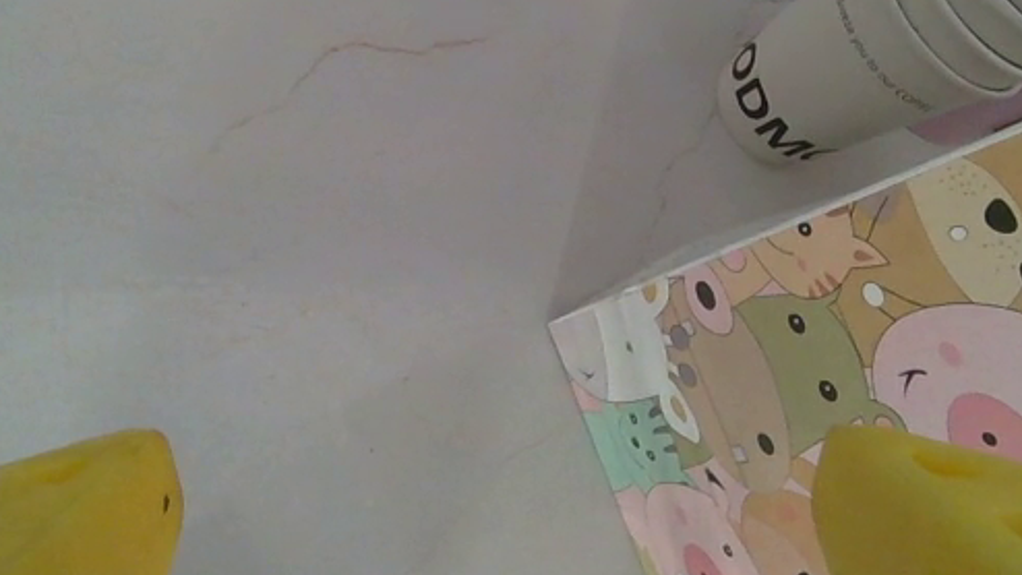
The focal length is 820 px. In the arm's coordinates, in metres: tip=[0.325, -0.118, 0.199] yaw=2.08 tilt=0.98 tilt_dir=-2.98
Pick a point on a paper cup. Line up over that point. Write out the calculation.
Paper cup: at (838, 73)
Spot straight below the gripper: (225, 523)
Offset right in the image: about 0.209 m
Offset up in the image: about 0.167 m
Image right, in the arm's axes = (cos(yaw), sin(yaw)) = (cos(2.08), sin(2.08)) = (-0.487, 0.873)
Image up, in the arm's axes = (-sin(yaw), cos(yaw)) = (-0.873, -0.487)
Move = offset right * image right + offset up * image up = 0.209 * (-0.487, 0.873) + 0.167 * (-0.873, -0.487) = (-0.248, 0.101) m
New position = tip + move = (0.325, -0.118) + (-0.248, 0.101) = (0.077, -0.017) m
Distance to move = sqrt((-0.248)^2 + 0.101^2) = 0.268 m
Already lined up (within 0.02 m)? 0.268 >= 0.02, so no
